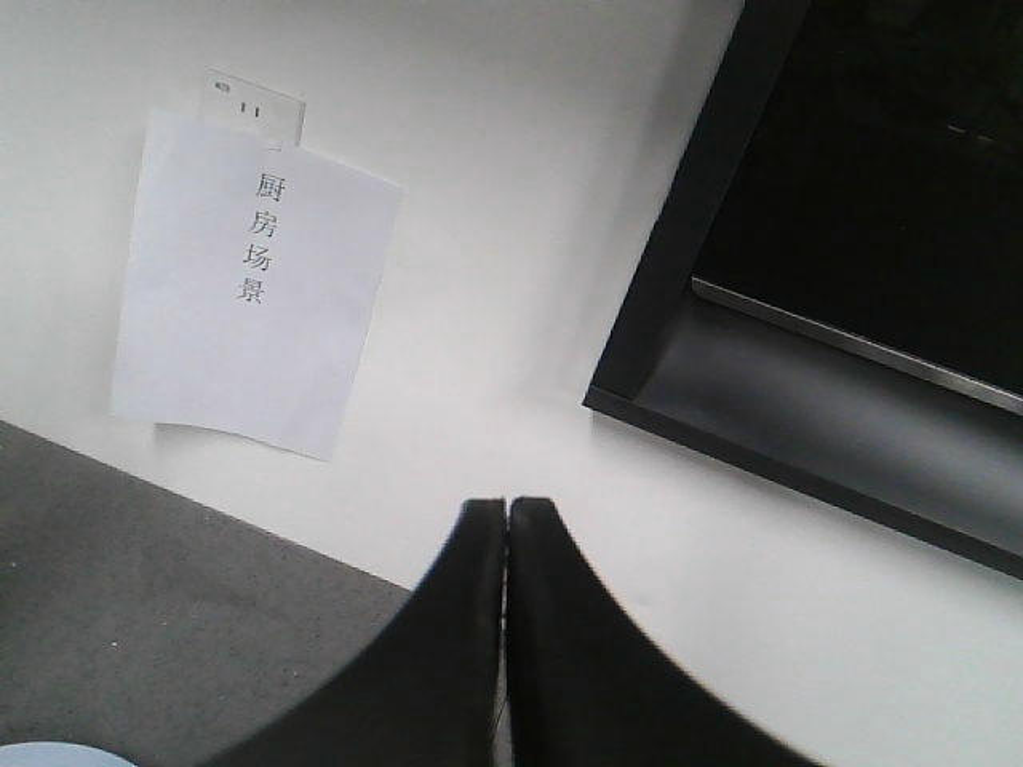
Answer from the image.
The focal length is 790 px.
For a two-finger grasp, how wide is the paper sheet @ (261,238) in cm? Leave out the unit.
20.4
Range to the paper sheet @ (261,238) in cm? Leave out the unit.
68.4
